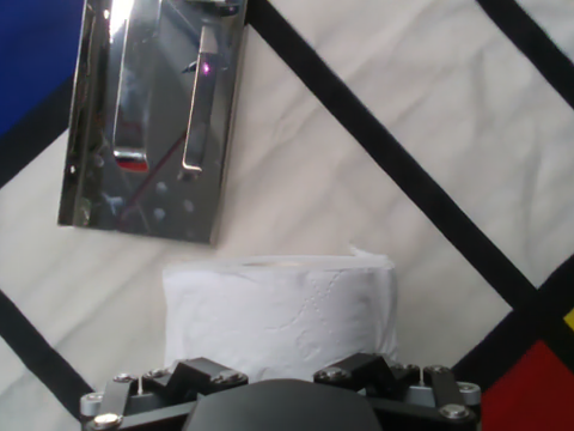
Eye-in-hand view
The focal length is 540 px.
| camera range to the spot at pixel 428,47 (millimeters) | 372 |
| depth reading for the spot at pixel 288,217 (millimeters) | 370 |
| camera range to the spot at pixel 462,99 (millimeters) | 373 |
| est. distance the spot at pixel 23,163 to the spot at pixel 462,99 (millimeters) | 301 |
| the spot at pixel 71,135 distance from lens (millimeters) | 359 |
| the spot at pixel 452,102 z distance from camera (millimeters) | 372 |
| the spot at pixel 23,163 depth (millimeters) | 365 |
